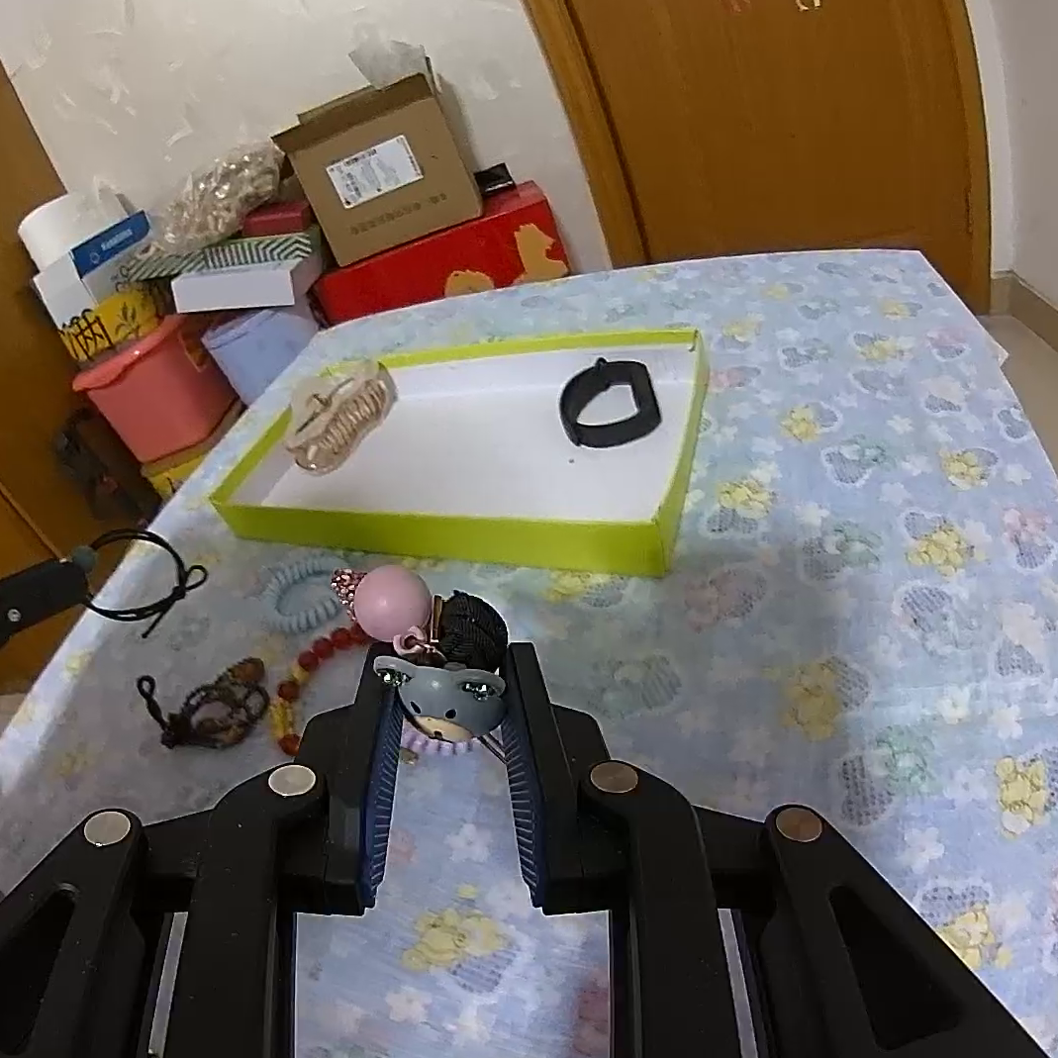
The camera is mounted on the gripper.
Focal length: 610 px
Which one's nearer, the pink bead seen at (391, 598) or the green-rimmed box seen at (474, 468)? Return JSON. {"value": "pink bead"}
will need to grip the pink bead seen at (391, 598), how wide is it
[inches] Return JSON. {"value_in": 0.7}
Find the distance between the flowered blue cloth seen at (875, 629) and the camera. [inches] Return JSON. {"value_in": 7.1}
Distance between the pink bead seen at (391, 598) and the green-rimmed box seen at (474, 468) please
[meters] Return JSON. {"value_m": 0.224}
